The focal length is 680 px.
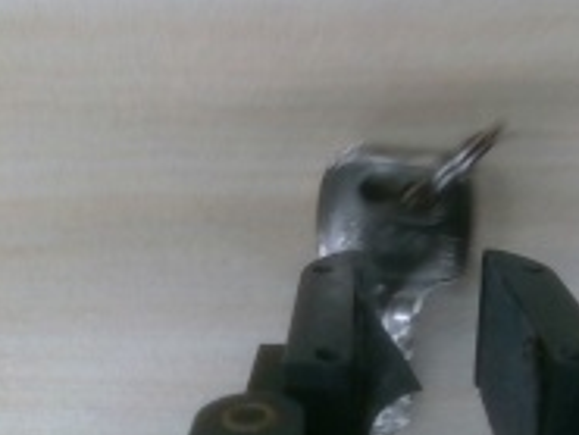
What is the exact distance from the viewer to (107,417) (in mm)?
150

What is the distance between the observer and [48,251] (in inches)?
5.43

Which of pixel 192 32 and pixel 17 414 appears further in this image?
pixel 17 414

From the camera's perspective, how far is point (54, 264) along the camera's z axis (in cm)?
13.9

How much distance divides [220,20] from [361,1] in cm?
2.4

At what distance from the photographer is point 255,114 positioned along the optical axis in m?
0.123

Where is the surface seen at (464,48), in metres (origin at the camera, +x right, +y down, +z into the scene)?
(0.030, -0.028, 0.114)

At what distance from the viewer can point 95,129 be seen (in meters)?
0.127

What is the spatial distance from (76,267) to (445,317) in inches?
2.88

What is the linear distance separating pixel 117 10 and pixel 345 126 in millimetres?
43

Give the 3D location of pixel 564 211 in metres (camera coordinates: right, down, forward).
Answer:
(0.050, -0.001, 0.120)

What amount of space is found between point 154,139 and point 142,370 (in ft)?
0.165

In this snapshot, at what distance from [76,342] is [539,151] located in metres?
0.100

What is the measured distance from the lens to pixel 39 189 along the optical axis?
13.3cm

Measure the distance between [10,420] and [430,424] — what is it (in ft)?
0.301

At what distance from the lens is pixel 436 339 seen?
0.430 feet

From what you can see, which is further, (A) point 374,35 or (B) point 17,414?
(B) point 17,414

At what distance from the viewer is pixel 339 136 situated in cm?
12.2

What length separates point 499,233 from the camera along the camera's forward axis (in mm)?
123

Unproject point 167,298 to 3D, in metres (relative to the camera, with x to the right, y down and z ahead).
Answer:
(-0.024, 0.016, 0.138)
